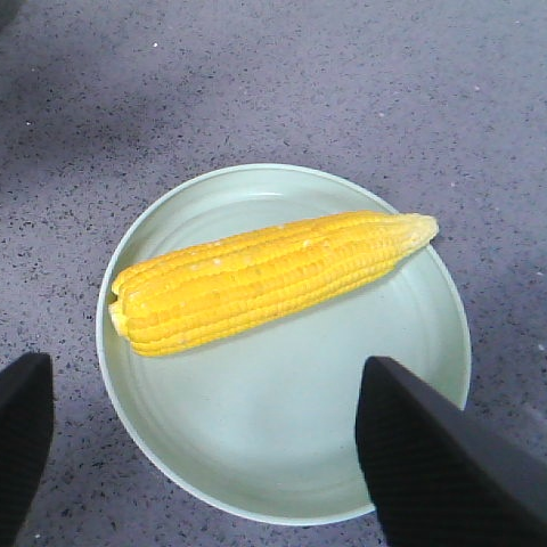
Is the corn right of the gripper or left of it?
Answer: left
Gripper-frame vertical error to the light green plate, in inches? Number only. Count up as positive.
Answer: -4.3
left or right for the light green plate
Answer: right
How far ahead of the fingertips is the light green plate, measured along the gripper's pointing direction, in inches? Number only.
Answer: 5.3
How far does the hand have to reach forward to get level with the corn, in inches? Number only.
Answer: 5.6
